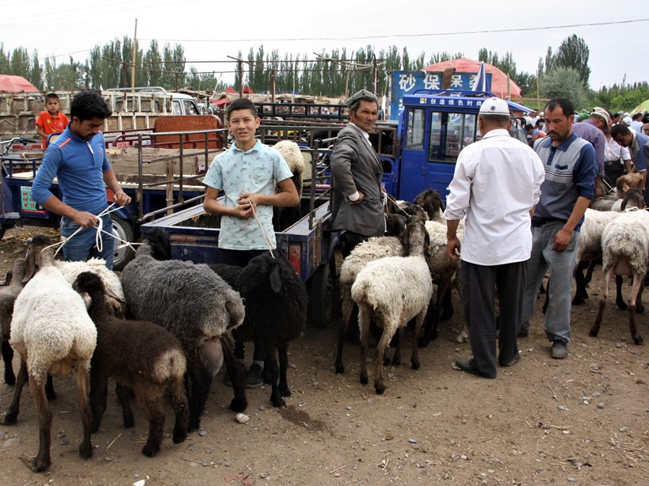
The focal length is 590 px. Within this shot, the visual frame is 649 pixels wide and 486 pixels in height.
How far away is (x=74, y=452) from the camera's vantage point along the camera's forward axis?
372 centimetres

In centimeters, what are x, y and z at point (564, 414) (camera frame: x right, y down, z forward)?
(182, 130, 448)

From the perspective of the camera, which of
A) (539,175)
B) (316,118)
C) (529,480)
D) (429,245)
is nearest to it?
(529,480)

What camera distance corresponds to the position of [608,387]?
4.98 metres

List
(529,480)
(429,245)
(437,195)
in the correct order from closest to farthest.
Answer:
(529,480)
(429,245)
(437,195)

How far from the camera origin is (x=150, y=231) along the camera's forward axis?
16.3 feet

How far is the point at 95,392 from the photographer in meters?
3.86

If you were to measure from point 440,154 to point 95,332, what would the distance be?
7002mm

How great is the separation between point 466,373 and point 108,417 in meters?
2.93

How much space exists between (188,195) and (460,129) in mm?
4317

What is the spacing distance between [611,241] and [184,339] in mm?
4583

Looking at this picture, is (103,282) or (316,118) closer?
(103,282)

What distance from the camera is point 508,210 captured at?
471 cm

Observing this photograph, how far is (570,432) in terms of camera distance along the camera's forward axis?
4227 mm

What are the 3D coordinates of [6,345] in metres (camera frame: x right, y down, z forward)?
(-2.50, 0.81, 4.53)

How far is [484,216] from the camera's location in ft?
15.7

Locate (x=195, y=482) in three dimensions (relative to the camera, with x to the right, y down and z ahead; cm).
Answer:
(-77, 143, 347)

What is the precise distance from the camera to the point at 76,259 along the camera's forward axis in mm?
4646

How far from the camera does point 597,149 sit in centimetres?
810

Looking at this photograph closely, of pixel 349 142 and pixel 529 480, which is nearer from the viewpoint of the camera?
pixel 529 480

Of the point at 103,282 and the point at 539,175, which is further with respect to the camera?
the point at 539,175

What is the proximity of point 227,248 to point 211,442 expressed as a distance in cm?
147

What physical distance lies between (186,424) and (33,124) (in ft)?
58.1
